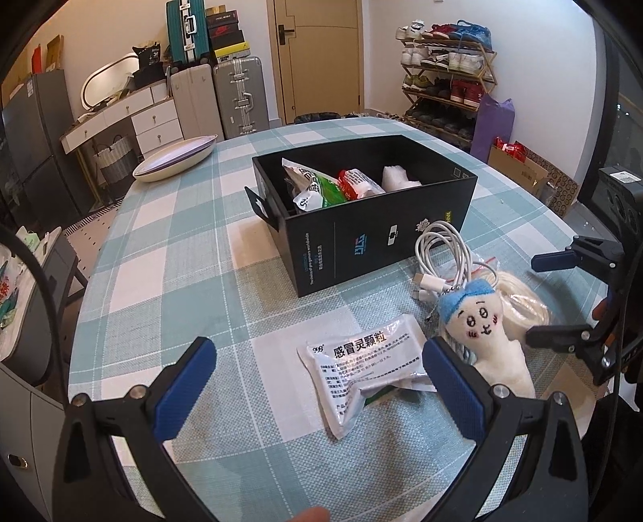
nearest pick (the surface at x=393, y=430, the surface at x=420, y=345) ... The surface at x=393, y=430.
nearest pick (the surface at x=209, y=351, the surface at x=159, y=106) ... The surface at x=209, y=351.
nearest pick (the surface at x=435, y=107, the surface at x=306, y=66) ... The surface at x=435, y=107.
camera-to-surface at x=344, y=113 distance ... 222.8 centimeters.
